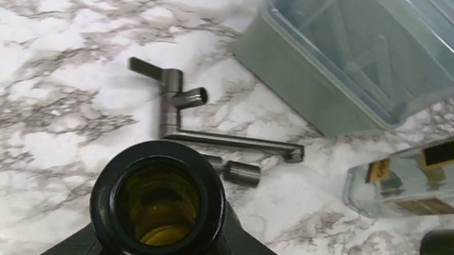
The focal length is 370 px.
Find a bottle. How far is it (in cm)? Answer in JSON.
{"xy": [437, 179], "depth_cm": 38.5}
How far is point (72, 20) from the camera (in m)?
0.44
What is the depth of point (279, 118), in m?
0.51
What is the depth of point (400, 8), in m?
0.32
